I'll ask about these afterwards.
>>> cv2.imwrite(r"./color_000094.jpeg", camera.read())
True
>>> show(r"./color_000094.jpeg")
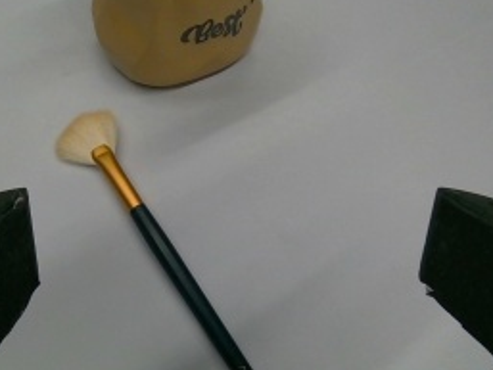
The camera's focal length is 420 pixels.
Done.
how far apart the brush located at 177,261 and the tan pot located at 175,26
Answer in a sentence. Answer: I'd say 9.9 cm.
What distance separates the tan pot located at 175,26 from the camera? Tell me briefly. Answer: Roughly 17.7 cm from the viewpoint.
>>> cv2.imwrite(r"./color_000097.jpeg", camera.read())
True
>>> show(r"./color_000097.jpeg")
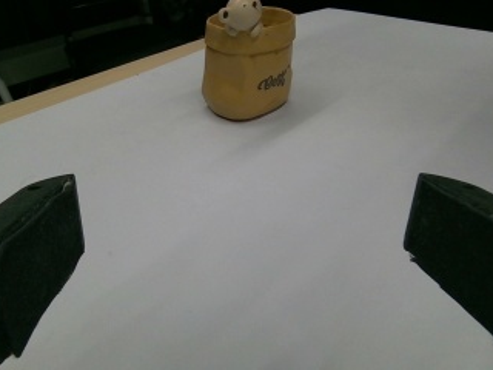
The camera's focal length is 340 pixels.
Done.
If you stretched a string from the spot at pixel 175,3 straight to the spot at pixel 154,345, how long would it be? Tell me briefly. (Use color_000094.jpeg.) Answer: Roughly 13.3 cm in a straight line.
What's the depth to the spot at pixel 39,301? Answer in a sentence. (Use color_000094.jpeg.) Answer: It's roughly 14.1 cm from the lens.
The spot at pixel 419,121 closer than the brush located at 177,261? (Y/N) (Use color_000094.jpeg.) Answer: N
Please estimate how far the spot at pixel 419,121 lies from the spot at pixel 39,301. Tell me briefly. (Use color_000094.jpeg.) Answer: Approximately 19.5 cm.
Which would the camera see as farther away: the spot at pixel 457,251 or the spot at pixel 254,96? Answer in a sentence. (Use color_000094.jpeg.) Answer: It's the spot at pixel 254,96.
